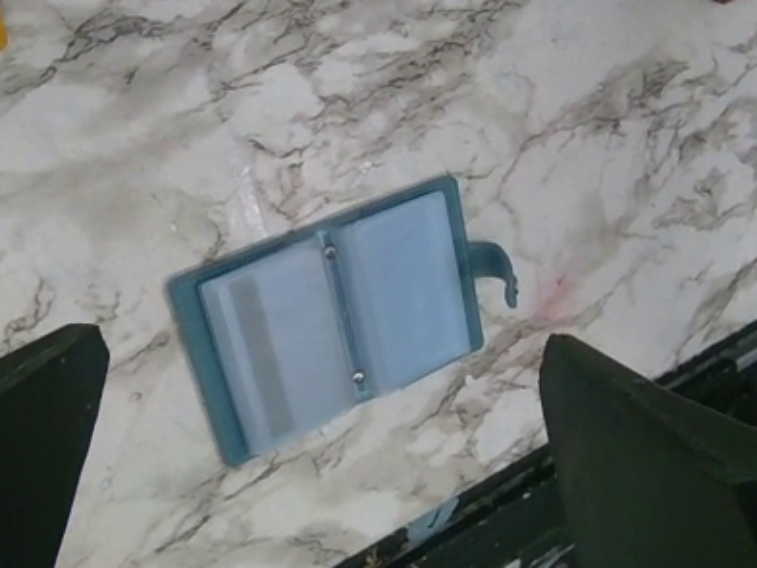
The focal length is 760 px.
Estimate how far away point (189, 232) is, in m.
0.338
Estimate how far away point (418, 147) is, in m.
0.385
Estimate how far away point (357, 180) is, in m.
0.372
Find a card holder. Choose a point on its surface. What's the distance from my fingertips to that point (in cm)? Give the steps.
Where the fingertips would meet: pixel (313, 353), depth: about 14.9 cm
Card holder: pixel (326, 316), depth: about 36.8 cm
Forward = object depth - fingertip depth = 36.8 - 14.9 = 21.9 cm
Right of the fingertips: about -0.3 cm
Down from the fingertips: about 1.0 cm
Straight-line distance = sqrt(forward^2 + right^2 + down^2) = sqrt(21.9^2 + (-0.3)^2 + 1.0^2) = 21.9 cm
